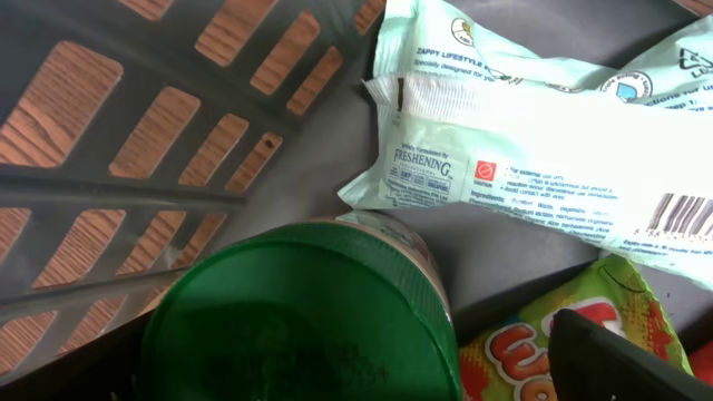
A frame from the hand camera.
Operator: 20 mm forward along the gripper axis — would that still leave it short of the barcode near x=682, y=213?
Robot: No
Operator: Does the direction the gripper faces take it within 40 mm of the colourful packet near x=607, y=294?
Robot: No
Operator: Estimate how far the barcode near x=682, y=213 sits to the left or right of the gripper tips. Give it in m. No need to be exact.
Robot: Right 0.08 m
